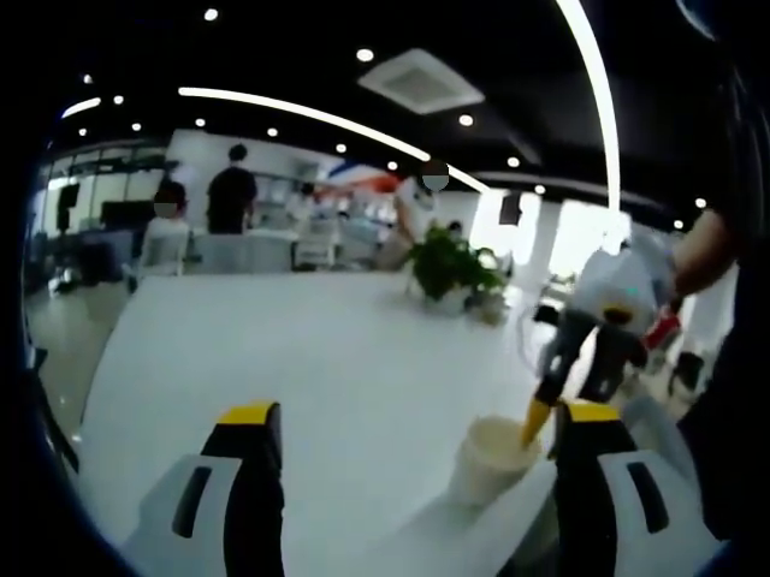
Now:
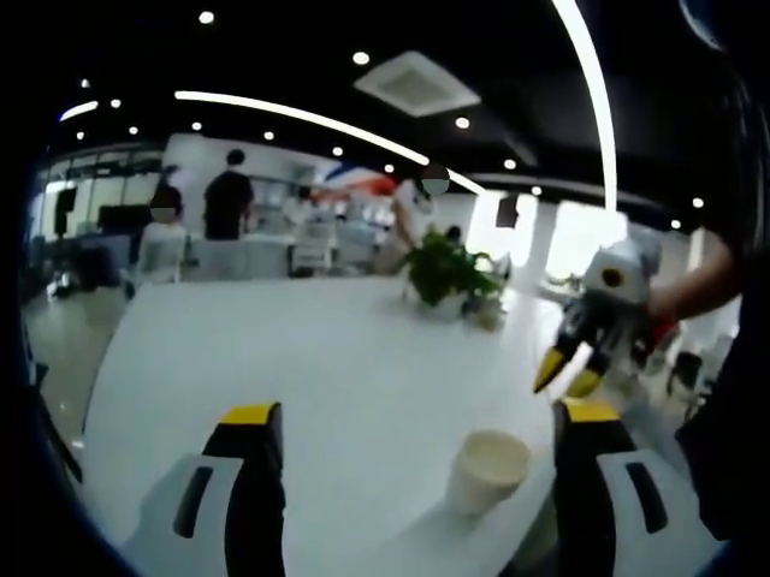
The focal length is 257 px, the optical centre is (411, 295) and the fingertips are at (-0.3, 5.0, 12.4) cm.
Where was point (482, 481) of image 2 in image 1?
[486, 467]
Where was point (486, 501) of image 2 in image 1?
[491, 491]
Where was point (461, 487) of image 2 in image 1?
[466, 475]
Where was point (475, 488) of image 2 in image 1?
[480, 478]
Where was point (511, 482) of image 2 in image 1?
[518, 467]
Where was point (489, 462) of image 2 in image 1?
[494, 446]
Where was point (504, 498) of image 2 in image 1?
[510, 486]
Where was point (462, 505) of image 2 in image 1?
[465, 495]
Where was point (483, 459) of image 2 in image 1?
[488, 444]
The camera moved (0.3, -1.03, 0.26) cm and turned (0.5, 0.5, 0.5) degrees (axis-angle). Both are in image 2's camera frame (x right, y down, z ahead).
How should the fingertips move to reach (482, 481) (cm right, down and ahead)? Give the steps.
Same point in image 1: (486, 467)
Lens distortion: too large to triangulate
Estimated depth ≈ 16.7 cm
Right of the camera ≈ 5.9 cm
Down from the camera ≈ 15.5 cm
From the fingertips = (right, down, depth) − fingertips = (5.9, 15.5, 16.7) − (-0.3, 5.0, 12.4) = (6.2, 10.5, 4.3) cm
If I closed now, would that point be between the fingertips? no
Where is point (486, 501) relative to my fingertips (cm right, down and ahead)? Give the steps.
Same point in image 1: (491, 491)
Lens distortion: too large to triangulate
Estimated depth ≈ 17.3 cm
Right of the camera ≈ 6.9 cm
Down from the camera ≈ 19.1 cm
From the fingertips = (right, down, depth) − fingertips = (6.9, 19.1, 17.3) − (-0.3, 5.0, 12.4) = (7.2, 14.1, 4.9) cm
If I closed now, would that point be between the fingertips? no
